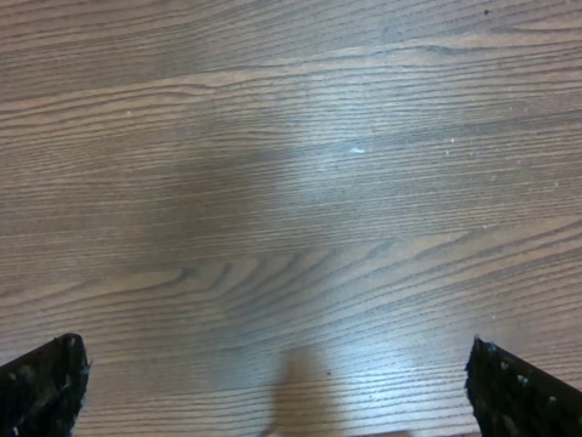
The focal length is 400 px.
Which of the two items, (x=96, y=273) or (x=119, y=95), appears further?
(x=96, y=273)

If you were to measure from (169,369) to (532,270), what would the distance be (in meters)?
0.341

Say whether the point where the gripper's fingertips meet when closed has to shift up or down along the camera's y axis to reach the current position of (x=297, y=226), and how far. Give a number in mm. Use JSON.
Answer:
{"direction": "up", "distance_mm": 27}

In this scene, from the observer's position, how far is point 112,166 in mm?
335

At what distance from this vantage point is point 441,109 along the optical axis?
0.330 meters

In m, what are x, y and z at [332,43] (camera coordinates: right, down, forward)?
(0.034, -0.143, 0.322)

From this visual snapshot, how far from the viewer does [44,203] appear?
34.0cm

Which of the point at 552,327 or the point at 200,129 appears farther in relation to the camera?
the point at 552,327

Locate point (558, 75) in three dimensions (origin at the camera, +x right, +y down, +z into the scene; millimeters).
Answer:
(221, -118, 327)

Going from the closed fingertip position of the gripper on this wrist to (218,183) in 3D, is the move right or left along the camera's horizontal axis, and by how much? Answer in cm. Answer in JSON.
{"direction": "left", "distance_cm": 6.0}

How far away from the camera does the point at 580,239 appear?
0.347 m

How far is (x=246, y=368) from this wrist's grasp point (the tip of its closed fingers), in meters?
0.290

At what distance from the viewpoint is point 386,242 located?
34.6 cm

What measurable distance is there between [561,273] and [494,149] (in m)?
0.128

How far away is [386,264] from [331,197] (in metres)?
0.077

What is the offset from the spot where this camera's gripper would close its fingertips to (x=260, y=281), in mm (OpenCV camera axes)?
(-25, 22, 256)

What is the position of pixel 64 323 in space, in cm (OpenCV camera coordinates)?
(-20.8, 9.7, 35.6)

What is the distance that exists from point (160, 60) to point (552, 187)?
349 mm

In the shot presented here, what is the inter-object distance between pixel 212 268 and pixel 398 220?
168mm

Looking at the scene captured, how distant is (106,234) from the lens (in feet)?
1.129

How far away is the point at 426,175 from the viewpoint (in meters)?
0.338

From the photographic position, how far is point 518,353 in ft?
1.188

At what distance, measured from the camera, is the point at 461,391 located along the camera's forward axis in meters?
0.367

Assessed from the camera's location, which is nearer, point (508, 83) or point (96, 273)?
point (508, 83)

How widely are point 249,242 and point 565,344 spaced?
0.303 meters
